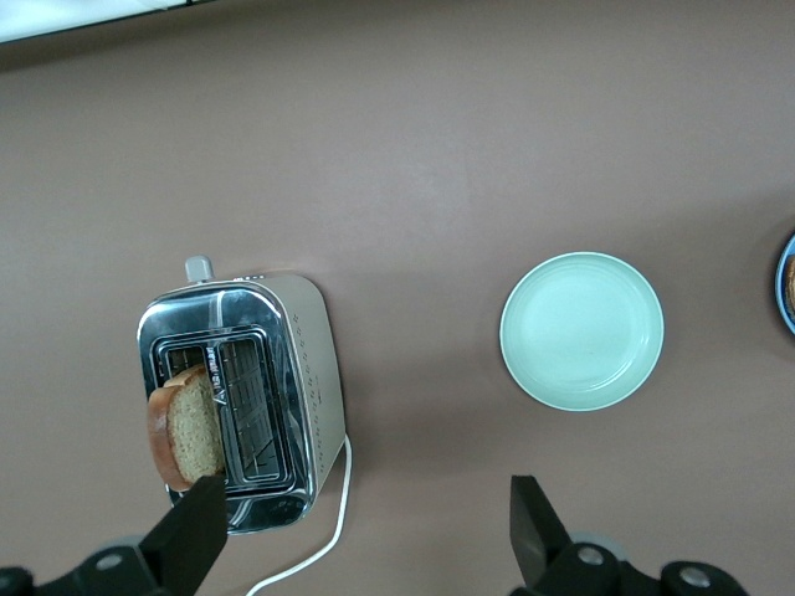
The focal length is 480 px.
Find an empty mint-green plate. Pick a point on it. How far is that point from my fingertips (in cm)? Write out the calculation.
Where the fingertips would meet: pixel (371, 485), depth ≈ 16.4 cm
Empty mint-green plate: pixel (581, 332), depth ≈ 60.5 cm
Ahead = object depth - fingertip depth = 60.5 - 16.4 = 44.1 cm
Right of the fingertips ≈ 23.8 cm
Down from the fingertips ≈ -2.6 cm
Straight-line distance = √(ahead² + right² + down²) = √(44.1² + 23.8² + (-2.6)²) = 50.2 cm
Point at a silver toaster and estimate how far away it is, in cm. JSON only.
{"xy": [244, 399], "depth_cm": 47.3}
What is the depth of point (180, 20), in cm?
59.9
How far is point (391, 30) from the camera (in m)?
0.585
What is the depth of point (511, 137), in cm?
59.0
